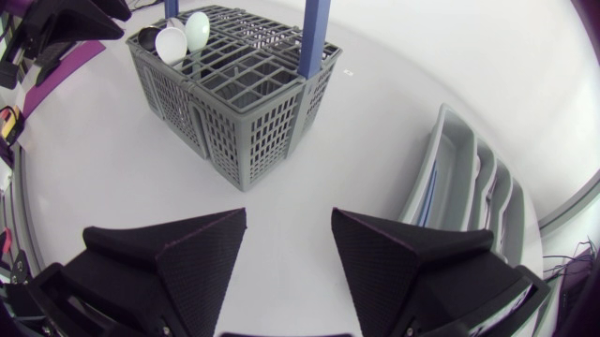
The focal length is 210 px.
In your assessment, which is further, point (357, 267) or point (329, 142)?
point (329, 142)

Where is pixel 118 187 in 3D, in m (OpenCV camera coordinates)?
(-0.210, 0.036, 0.195)

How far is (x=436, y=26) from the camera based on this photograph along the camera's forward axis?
1.328ft

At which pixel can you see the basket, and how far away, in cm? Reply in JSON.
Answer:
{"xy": [234, 103], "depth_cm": 13.6}

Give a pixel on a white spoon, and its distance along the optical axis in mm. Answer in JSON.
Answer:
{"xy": [171, 42], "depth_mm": 139}

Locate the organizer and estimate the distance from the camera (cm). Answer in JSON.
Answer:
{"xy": [457, 187], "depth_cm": 24.5}

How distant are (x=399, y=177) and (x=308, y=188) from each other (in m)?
0.14

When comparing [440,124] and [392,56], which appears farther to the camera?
[392,56]

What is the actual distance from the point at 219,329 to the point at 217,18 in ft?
1.09

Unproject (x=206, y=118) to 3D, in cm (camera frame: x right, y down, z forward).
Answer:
(-6.7, -3.1, 15.9)

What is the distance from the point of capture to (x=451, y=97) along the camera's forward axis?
462mm

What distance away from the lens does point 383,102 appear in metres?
0.36

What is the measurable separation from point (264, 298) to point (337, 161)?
0.18 metres

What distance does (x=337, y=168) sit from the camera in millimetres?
261

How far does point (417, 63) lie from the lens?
1.697ft

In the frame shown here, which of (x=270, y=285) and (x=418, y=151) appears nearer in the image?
(x=270, y=285)

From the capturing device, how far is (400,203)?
246 mm

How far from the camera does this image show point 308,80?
0.16 m

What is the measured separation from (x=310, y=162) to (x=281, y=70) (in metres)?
0.13

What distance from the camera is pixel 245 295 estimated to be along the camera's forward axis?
6.47 inches

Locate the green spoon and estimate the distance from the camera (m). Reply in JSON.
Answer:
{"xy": [196, 27], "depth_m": 0.148}
